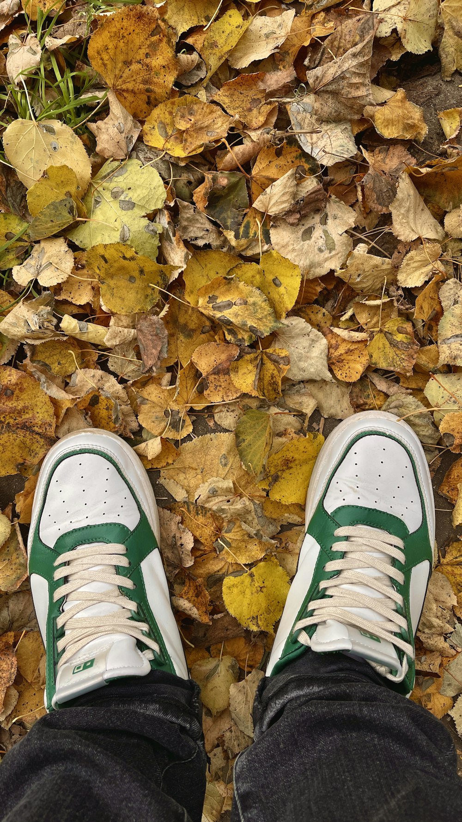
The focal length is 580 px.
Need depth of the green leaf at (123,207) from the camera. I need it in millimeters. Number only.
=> 503
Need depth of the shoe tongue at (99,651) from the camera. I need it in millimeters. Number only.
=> 474
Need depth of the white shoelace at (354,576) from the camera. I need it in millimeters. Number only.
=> 506
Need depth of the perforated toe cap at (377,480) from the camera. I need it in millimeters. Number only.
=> 535
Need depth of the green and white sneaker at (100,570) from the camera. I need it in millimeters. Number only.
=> 517
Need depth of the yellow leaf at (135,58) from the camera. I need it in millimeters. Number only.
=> 490
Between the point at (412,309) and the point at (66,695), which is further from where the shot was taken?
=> point at (412,309)
